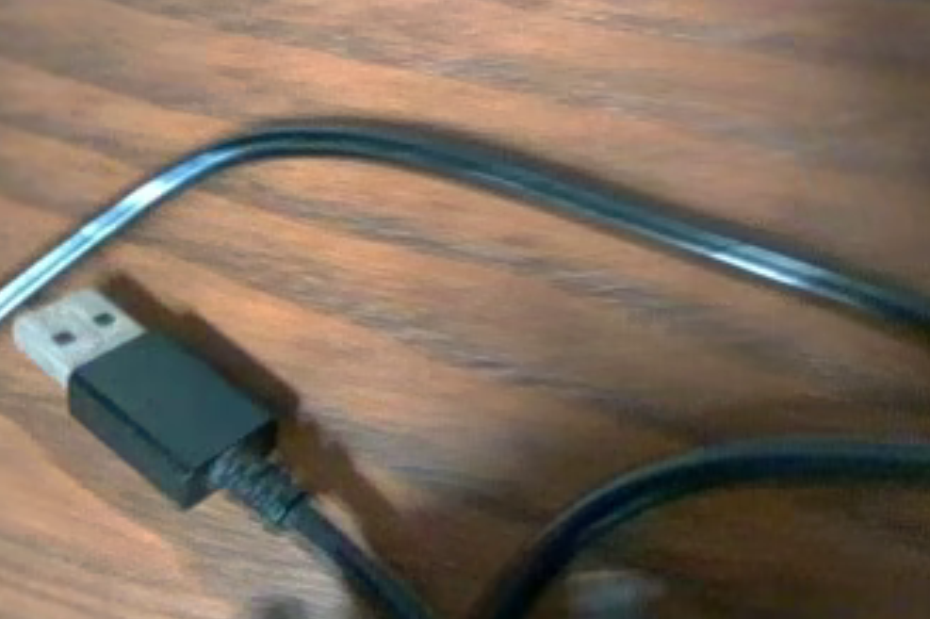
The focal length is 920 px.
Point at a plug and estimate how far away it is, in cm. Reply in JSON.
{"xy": [154, 397], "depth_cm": 10.5}
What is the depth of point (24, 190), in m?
0.132
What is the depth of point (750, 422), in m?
0.097
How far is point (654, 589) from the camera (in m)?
0.097
